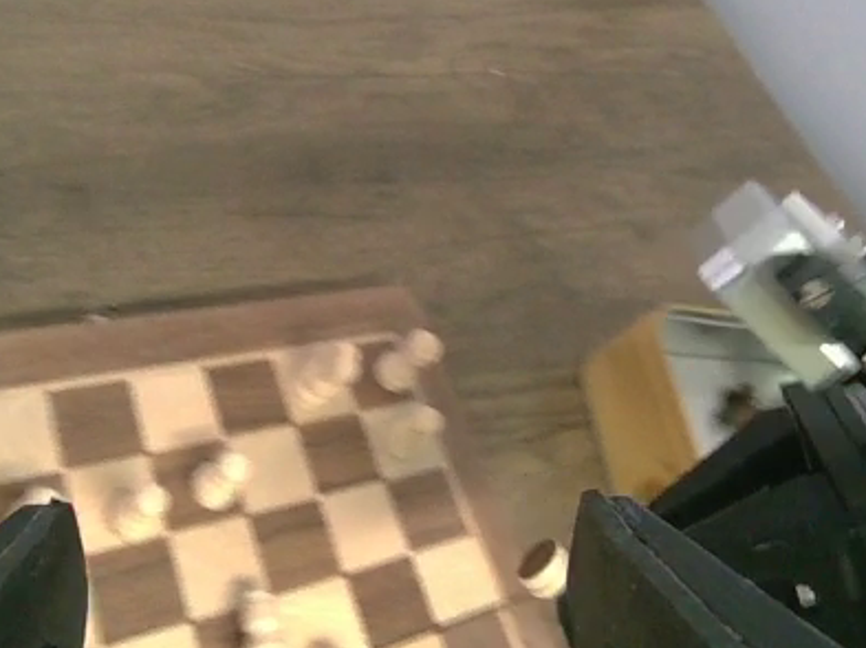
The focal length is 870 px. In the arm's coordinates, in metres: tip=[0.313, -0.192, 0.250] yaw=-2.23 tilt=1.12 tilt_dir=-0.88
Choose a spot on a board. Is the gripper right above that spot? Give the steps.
Board: at (375, 547)
Where the gripper would land: below the picture
Error right in the picture ≈ 0.115 m
Error up in the picture ≈ 0.074 m
Picture right, in the arm's axes = (cos(yaw), sin(yaw)) = (cos(-2.23), sin(-2.23)) = (-0.612, -0.790)
Picture up, in the arm's axes = (-sin(yaw), cos(yaw)) = (0.790, -0.612)
Move = error right · picture right + error up · picture up = 0.115 · (-0.612, -0.790) + 0.074 · (0.790, -0.612) = (-0.012, -0.136) m
Goal = tip + move = (0.313, -0.192) + (-0.012, -0.136) = (0.301, -0.328) m
Length of the move = √((-0.012)² + (-0.136)²) = 0.137 m
Lined up (within 0.02 m)? 0.137 ≥ 0.02, so no
